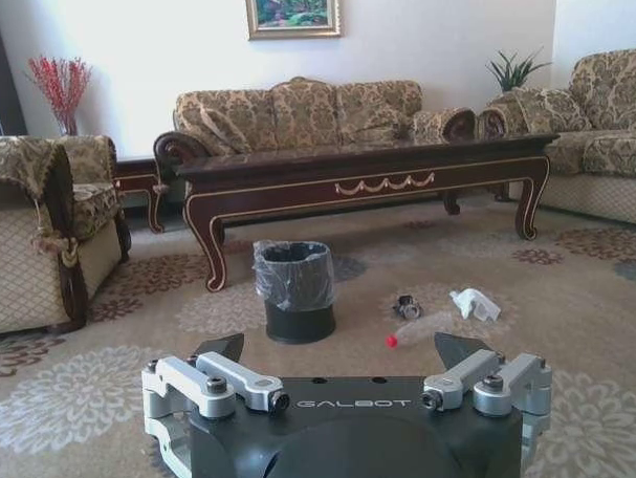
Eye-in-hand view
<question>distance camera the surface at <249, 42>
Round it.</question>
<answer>Depth: 3.40 metres.</answer>
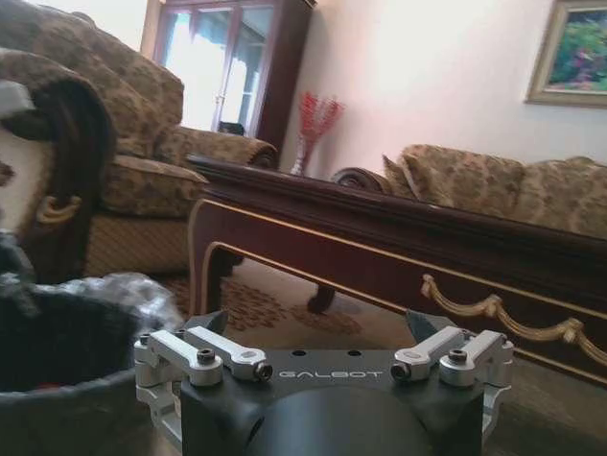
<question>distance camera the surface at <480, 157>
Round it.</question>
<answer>Depth: 2.27 metres.</answer>
